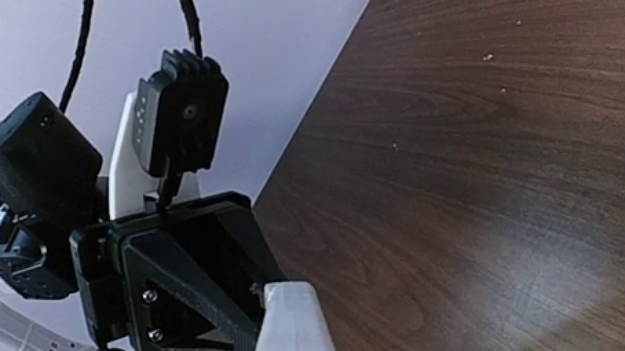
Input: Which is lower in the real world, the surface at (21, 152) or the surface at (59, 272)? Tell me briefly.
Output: The surface at (59, 272) is lower.
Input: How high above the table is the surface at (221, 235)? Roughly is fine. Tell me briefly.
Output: Its height is 20 centimetres.
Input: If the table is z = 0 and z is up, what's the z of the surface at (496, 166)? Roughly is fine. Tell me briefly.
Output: It's 0 centimetres up.
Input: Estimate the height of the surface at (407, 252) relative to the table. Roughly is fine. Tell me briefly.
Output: It's 0 centimetres up.
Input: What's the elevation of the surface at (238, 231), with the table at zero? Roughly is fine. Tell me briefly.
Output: It's 20 centimetres up.
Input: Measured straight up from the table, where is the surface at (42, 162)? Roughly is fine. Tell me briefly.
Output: Its height is 30 centimetres.
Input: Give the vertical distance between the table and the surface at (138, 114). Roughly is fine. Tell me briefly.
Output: Its height is 27 centimetres.
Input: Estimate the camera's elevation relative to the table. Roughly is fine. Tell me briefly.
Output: The camera is at 28 centimetres.
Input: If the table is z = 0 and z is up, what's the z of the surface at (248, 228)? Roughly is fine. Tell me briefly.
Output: Its height is 20 centimetres.
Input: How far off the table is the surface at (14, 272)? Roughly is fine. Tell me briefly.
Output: Its height is 28 centimetres.
